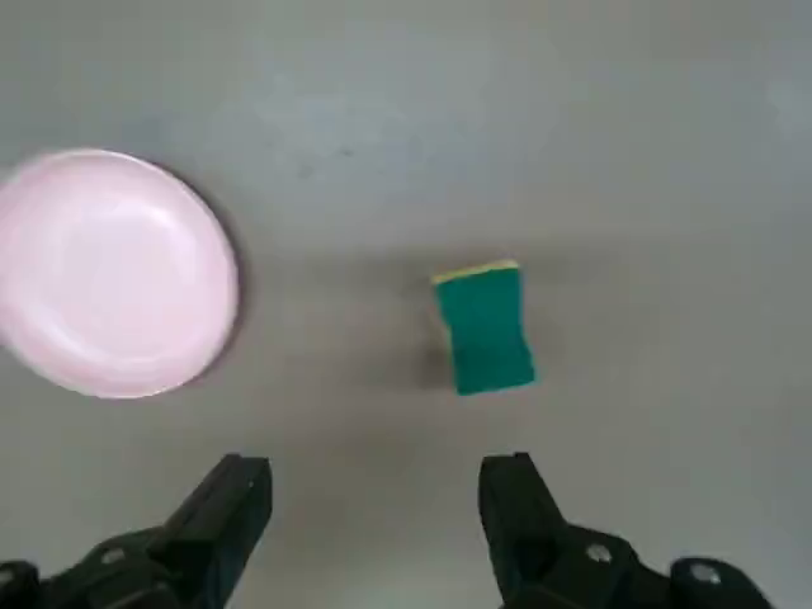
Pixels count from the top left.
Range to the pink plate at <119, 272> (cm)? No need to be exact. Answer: The pink plate at <119, 272> sits about 40 centimeters away.
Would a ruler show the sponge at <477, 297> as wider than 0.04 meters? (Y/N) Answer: Y
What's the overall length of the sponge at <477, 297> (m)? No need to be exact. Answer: Maybe 0.10 meters.
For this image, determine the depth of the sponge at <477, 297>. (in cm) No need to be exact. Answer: Approximately 39 centimeters.
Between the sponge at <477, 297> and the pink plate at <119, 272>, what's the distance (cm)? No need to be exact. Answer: ~30 centimeters
